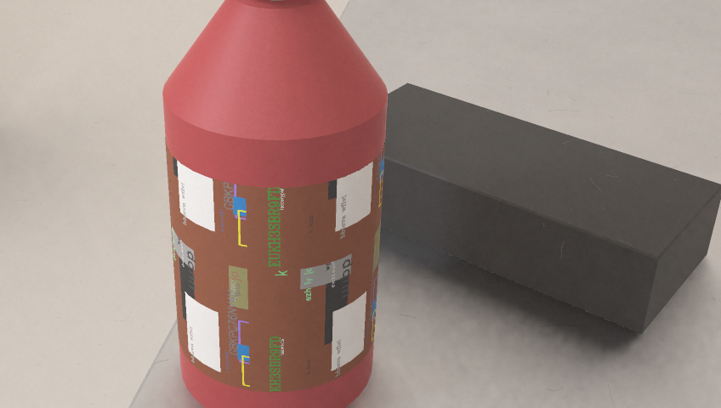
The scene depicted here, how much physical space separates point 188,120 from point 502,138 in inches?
7.59

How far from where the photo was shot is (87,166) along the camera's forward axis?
198.1 cm

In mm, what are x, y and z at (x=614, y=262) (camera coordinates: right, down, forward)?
(95, 22, 385)

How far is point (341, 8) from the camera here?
2.794 metres

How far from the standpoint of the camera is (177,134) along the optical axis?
300mm

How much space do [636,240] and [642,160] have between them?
0.067 meters

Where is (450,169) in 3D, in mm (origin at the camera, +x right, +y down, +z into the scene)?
(37, -14, 425)

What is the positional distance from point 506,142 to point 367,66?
0.498 feet

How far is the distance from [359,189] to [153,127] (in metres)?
1.884

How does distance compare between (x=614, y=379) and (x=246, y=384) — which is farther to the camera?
(x=614, y=379)

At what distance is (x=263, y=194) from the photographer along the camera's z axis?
295mm

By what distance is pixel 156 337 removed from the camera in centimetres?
153.8

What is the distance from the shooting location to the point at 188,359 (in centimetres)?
34.5

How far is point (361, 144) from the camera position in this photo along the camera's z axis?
0.987 feet

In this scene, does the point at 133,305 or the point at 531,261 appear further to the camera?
the point at 133,305

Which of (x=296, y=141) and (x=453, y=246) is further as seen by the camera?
(x=453, y=246)

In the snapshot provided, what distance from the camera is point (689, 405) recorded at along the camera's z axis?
14.06 inches

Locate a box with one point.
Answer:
(543, 206)
